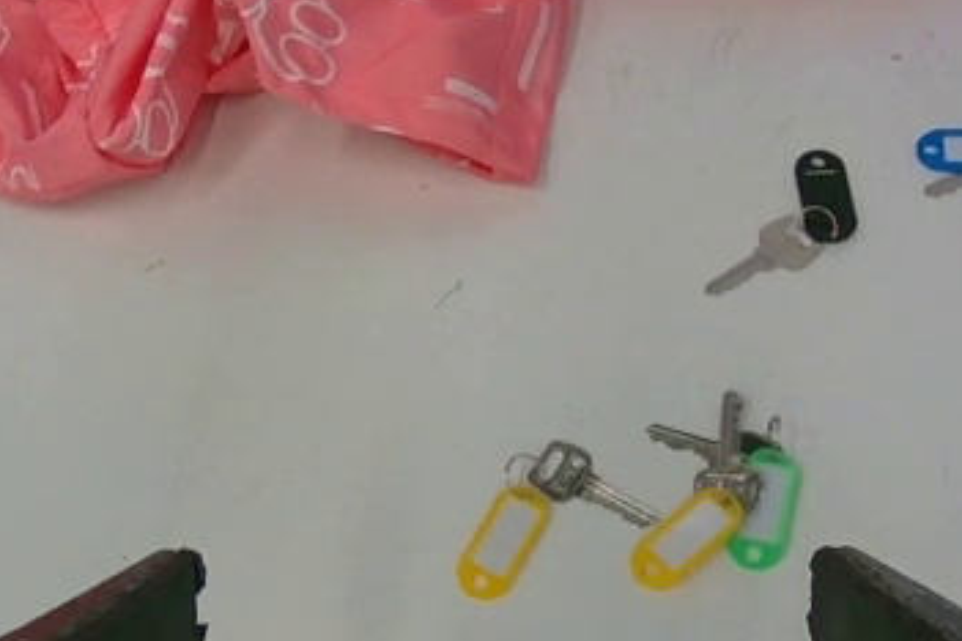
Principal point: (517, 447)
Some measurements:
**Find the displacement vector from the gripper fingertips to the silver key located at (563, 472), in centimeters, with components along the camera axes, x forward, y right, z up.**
(27.2, 2.0, 0.7)

